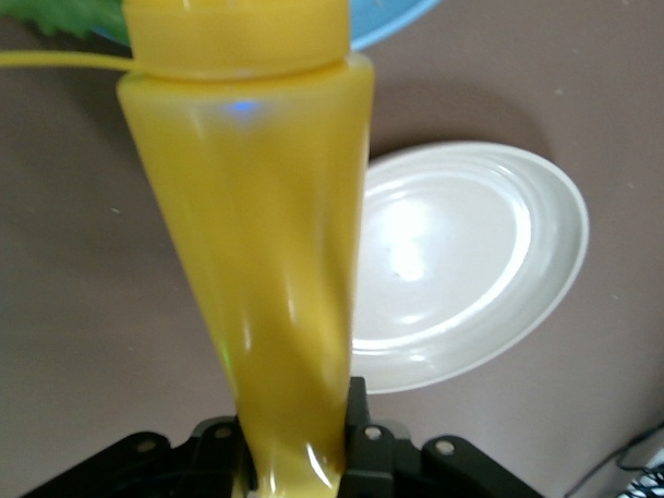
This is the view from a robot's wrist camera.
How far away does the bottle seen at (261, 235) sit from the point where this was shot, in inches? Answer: Roughly 2.8 in.
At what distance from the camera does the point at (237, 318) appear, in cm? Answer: Estimated at 8.1 cm.
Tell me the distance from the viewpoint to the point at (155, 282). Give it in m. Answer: Somewhere near 0.236 m.
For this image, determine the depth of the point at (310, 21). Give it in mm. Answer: Roughly 62 mm from the viewpoint.
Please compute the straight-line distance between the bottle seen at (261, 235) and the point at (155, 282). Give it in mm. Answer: Just about 187 mm.
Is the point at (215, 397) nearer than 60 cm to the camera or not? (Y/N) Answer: Y
